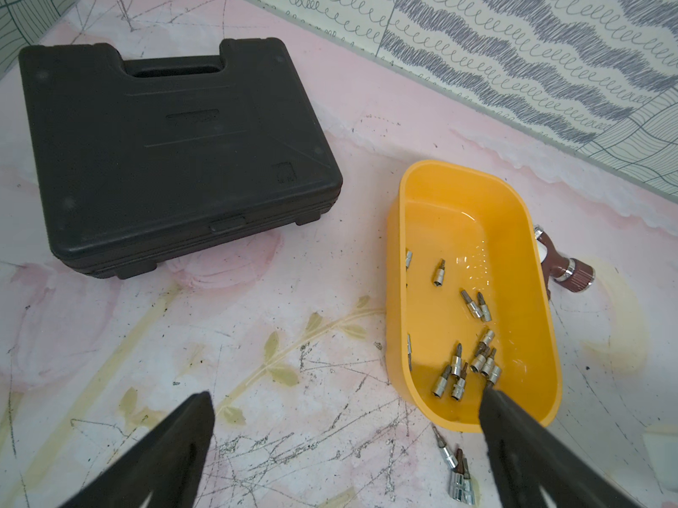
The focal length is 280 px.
> How far does the camera sit from the spot at pixel 287,265?
11.8 in
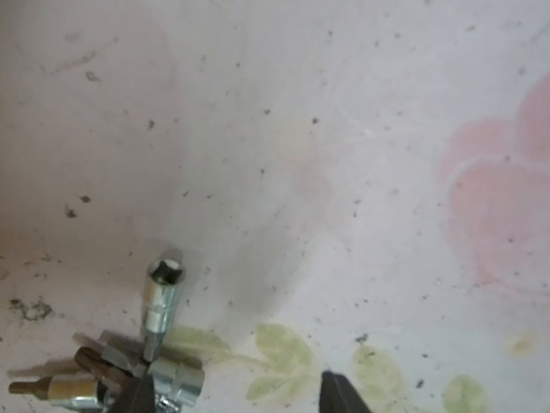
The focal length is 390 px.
> How far does the camera sit from the spot at pixel 35,324?
4.8 in
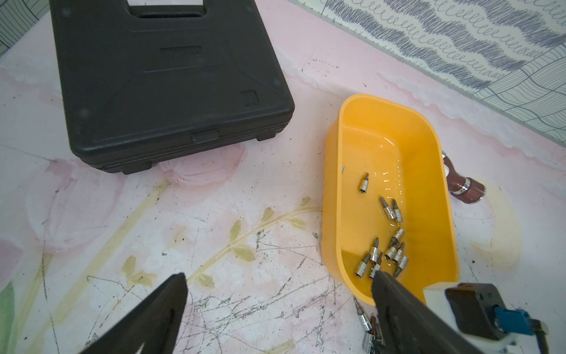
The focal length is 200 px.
> How far does the camera sit from the spot at pixel 159,159?
8.9 in
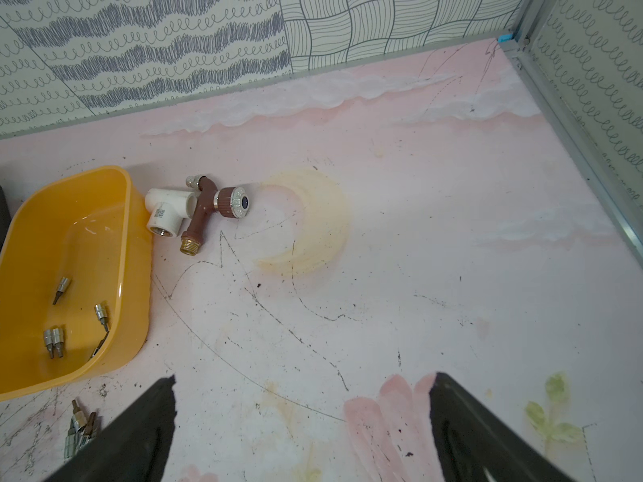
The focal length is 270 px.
> How far does the camera sit from the spot at pixel 494,78?
16.4 in
